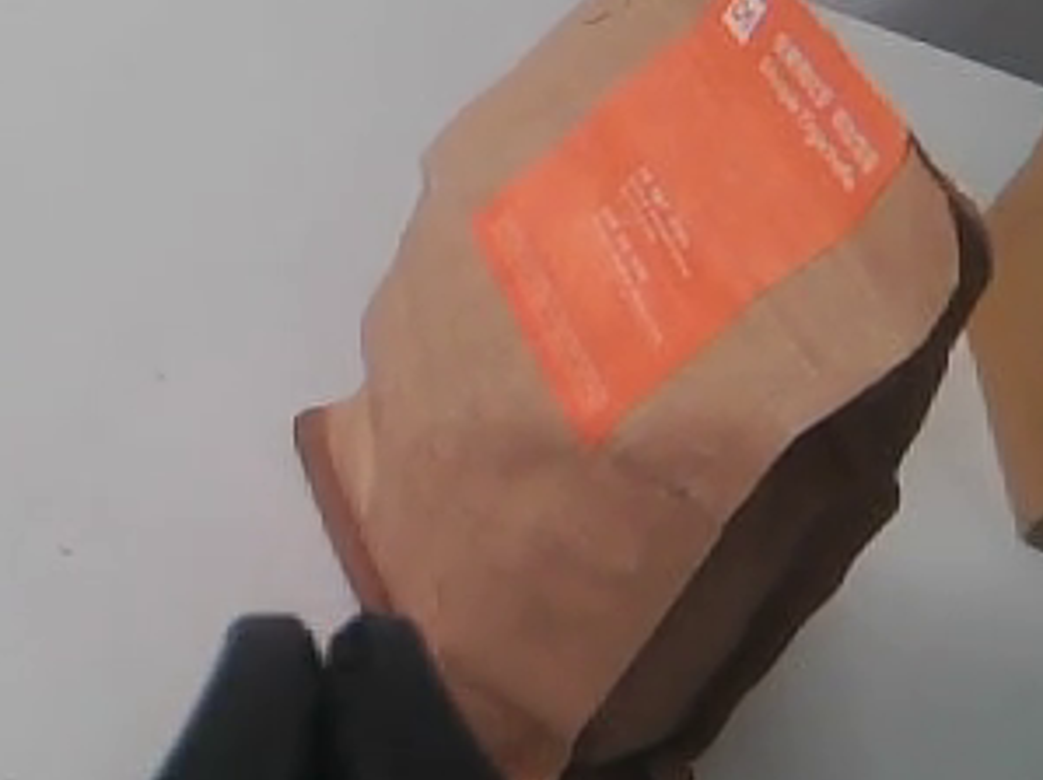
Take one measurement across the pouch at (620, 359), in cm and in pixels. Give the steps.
True size ≈ 12.3 cm
Opposite edges: (418, 209), (865, 541)
Size in the image = sqrt((865 - 418)^2 + (541 - 209)^2) = 557 px
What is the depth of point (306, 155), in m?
0.56
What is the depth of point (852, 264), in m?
0.31
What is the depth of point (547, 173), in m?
0.37
